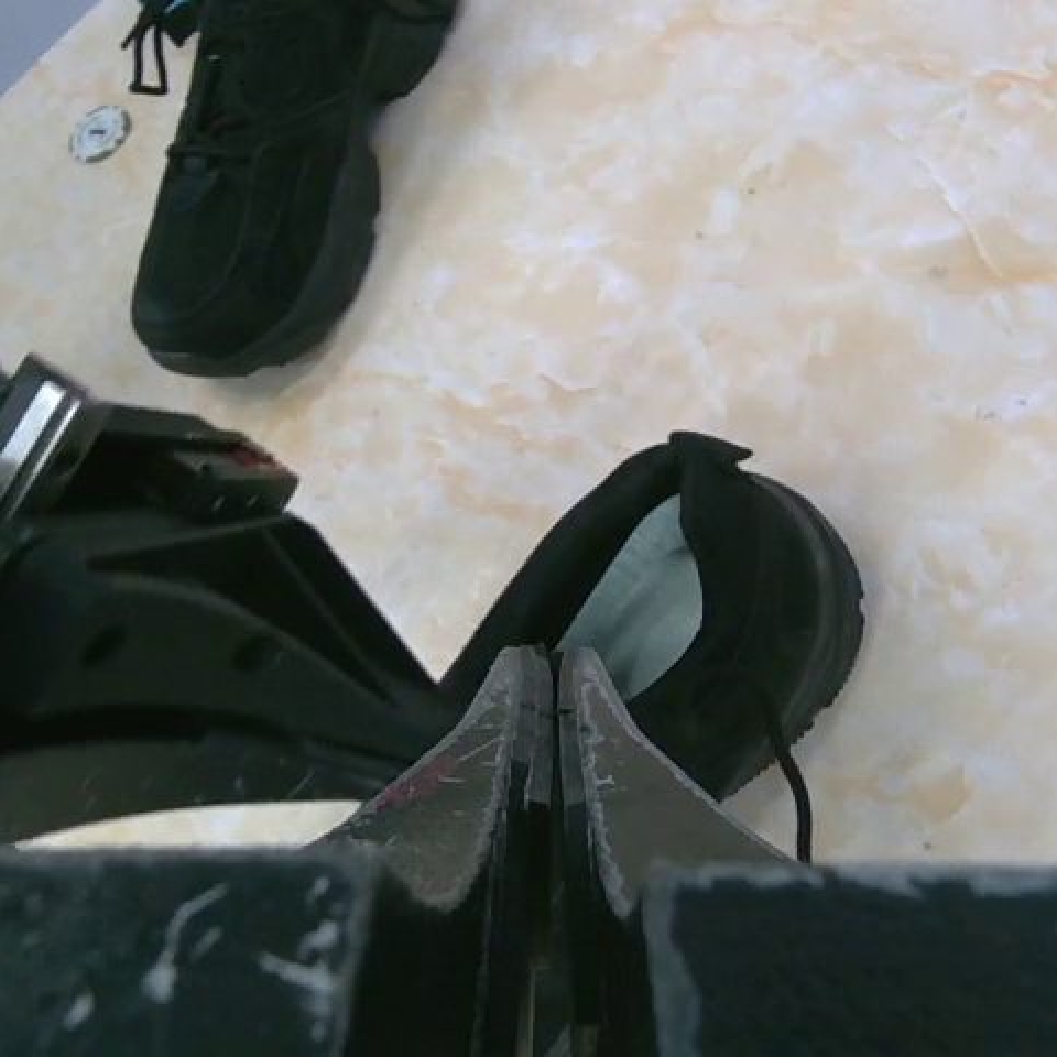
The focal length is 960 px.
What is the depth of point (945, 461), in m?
0.354
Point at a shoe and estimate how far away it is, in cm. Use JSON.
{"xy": [258, 241], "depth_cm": 41.4}
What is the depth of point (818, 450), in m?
0.369
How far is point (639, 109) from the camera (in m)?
0.453
